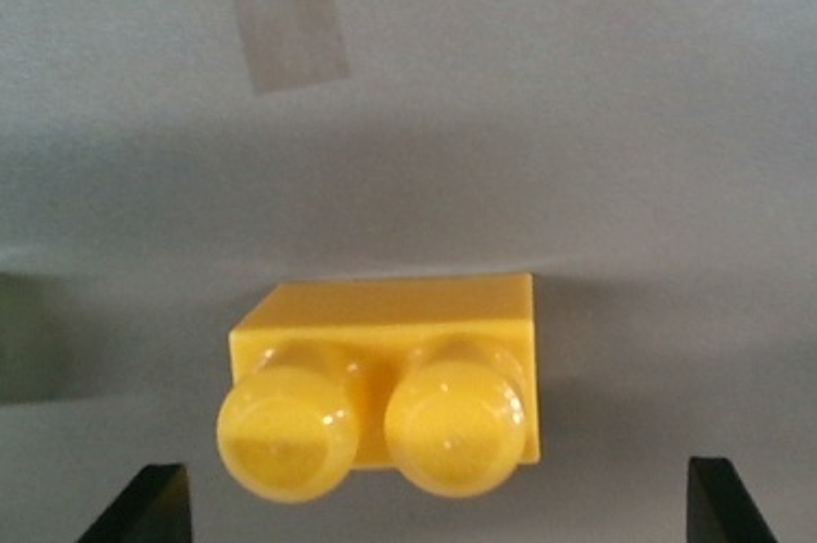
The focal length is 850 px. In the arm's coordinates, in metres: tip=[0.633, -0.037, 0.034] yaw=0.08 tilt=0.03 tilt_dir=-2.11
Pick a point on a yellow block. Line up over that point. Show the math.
Yellow block: pixel (409, 376)
Spot straight below the gripper: (442, 477)
Offset right in the image ≈ -0.005 m
Offset up in the image ≈ 0.022 m
Image right, in the arm's axes = (cos(yaw), sin(yaw)) = (cos(0.08), sin(0.08)) = (0.997, 0.080)
Image up, in the arm's axes = (-sin(yaw), cos(yaw)) = (-0.080, 0.997)
Move = offset right × image right + offset up × image up = -0.005 × (0.997, 0.080) + 0.022 × (-0.080, 0.997) = (-0.007, 0.022) m
Target = tip + move = (0.633, -0.037) + (-0.007, 0.022) = (0.626, -0.015) m
Length of the move = √((-0.007)² + 0.022²) = 0.023 m
Lined up to begin with (within 0.02 m)? 0.023 ≥ 0.02, so no
